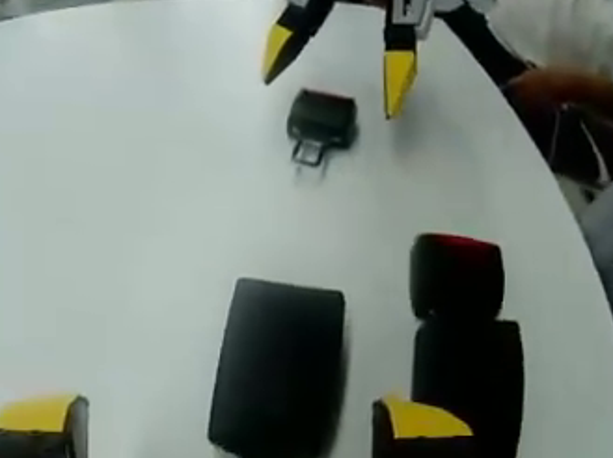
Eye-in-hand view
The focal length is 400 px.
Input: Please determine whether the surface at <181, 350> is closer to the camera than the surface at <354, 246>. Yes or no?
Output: Yes.
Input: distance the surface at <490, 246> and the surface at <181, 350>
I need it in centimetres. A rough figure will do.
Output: Around 17 centimeters.
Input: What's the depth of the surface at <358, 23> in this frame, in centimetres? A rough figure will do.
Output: Around 52 centimeters.
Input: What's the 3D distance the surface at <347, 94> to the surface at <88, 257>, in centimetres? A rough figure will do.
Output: Around 27 centimeters.
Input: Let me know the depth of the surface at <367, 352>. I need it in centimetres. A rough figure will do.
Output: Around 19 centimeters.
